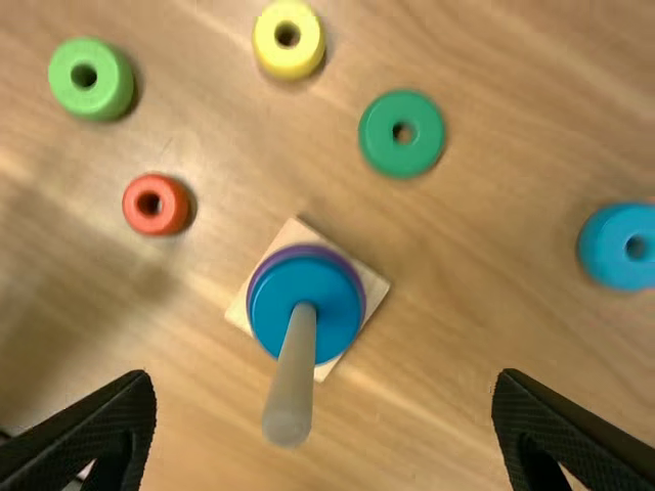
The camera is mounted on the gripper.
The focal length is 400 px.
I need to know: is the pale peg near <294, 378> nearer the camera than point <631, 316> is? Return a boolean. True
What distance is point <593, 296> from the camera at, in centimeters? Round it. 29 cm
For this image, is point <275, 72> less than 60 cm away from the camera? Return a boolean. True
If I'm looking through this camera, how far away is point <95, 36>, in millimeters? 277 mm
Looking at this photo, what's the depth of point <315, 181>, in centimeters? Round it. 29 cm
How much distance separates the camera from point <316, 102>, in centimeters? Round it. 28 cm
